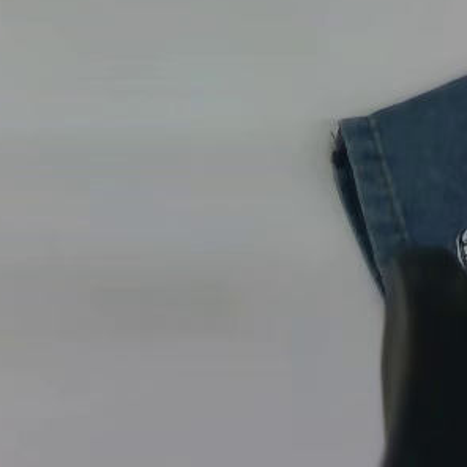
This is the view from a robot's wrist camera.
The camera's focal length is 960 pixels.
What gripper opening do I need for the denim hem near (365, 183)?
Somewhere near 25 mm.
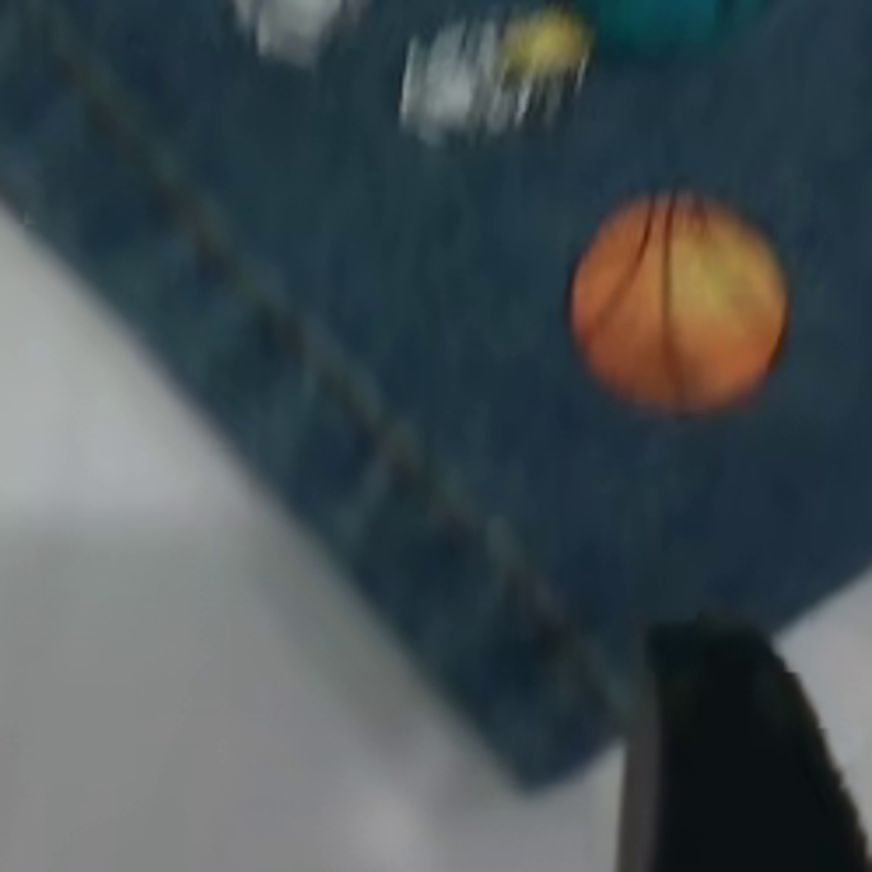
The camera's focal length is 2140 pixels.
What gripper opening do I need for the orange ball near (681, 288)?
Somewhere near 28 mm.
